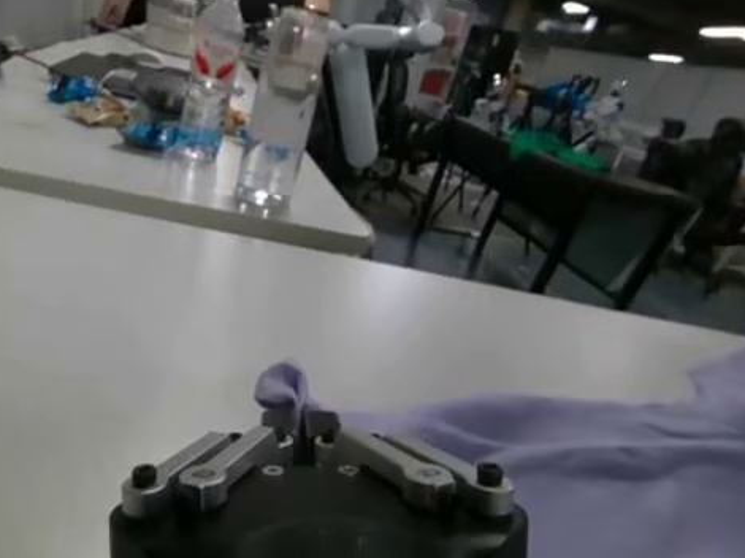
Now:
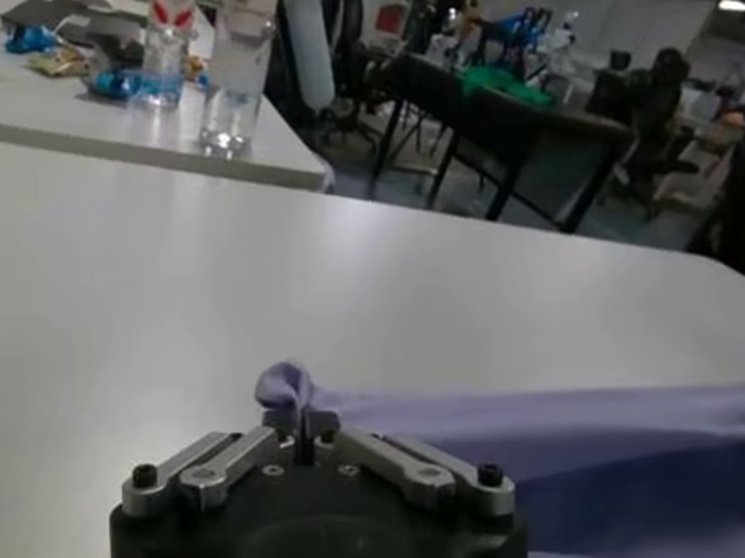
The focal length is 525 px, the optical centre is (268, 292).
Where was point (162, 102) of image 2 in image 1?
[199, 155]
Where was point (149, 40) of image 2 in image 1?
[190, 92]
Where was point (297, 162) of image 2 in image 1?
[337, 223]
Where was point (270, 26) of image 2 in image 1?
[315, 80]
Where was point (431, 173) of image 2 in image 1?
[474, 235]
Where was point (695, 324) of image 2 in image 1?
out of view
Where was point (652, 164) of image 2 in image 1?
[709, 235]
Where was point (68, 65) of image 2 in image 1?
[107, 115]
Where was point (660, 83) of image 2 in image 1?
[719, 152]
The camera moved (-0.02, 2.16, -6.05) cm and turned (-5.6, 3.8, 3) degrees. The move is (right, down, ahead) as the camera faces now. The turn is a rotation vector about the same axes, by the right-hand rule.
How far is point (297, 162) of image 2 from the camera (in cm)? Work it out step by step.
Same point in image 1: (337, 223)
Lens distortion: small
Corrected for the turn = (337, 223) rotated by (5.6, -3.8, -3) degrees = (298, 168)
Shift in y = 168 - 162 = 6 px, too small to triangulate
Estimated depth ≈ 66.1 cm
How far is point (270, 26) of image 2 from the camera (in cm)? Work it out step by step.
Same point in image 1: (315, 80)
Lens distortion: small
Corrected for the turn = (315, 80) rotated by (5.6, -3.8, -3) degrees = (268, 17)
Shift in y = 17 - 26 = -9 px, too small to triangulate
Estimated depth ≈ 59.8 cm
